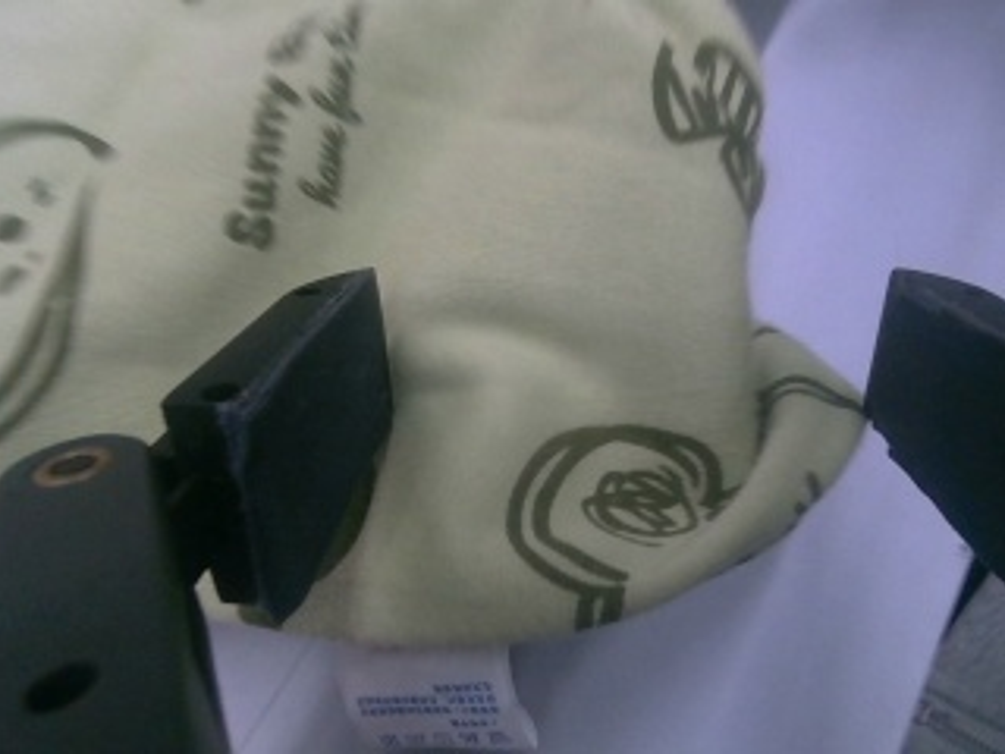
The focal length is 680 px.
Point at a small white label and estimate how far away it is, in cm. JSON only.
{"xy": [428, 699], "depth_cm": 10.6}
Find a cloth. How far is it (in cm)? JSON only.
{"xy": [190, 155], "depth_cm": 13.0}
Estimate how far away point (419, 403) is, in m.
0.117
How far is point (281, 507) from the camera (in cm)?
7.9
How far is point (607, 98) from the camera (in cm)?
13.2
